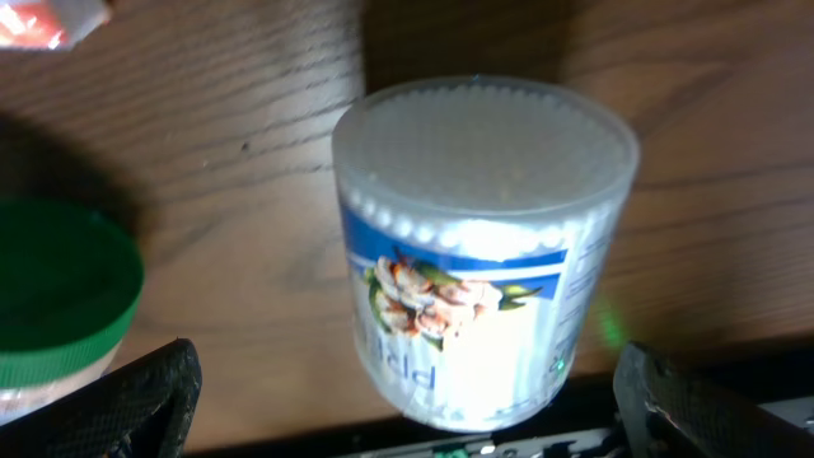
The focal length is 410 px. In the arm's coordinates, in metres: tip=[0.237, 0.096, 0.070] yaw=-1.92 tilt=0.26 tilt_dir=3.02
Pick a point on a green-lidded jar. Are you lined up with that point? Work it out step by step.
Green-lidded jar: at (71, 269)
Going straight down, the gripper lands at: (392, 179)
Gap right in the image ≈ -0.115 m
Gap up in the image ≈ -0.016 m
Image right, in the arm's axes = (cos(yaw), sin(yaw)) = (cos(-1.92), sin(-1.92)) = (-0.342, -0.940)
Image up, in the arm's axes = (-sin(yaw), cos(yaw)) = (0.940, -0.342)
Move = gap right * image right + gap up * image up = -0.115 * (-0.342, -0.940) + (-0.016) * (0.940, -0.342) = (0.024, 0.114) m
Target = tip + move = (0.237, 0.096) + (0.024, 0.114) = (0.261, 0.210) m
Length of the move = sqrt(0.024^2 + 0.114^2) = 0.116 m
Lined up (within 0.02 m)? 0.116 >= 0.02, so no
